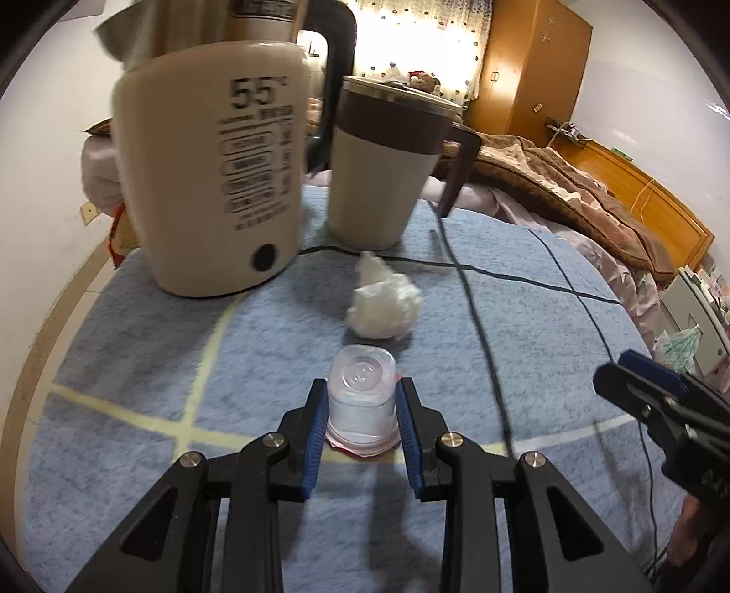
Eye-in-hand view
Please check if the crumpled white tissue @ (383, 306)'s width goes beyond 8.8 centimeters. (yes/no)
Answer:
no
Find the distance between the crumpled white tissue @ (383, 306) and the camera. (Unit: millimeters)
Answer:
145
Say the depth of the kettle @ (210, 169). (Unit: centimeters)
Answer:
11.4
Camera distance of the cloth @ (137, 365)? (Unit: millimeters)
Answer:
122
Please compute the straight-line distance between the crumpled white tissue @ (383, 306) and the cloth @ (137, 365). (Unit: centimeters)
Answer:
14.6
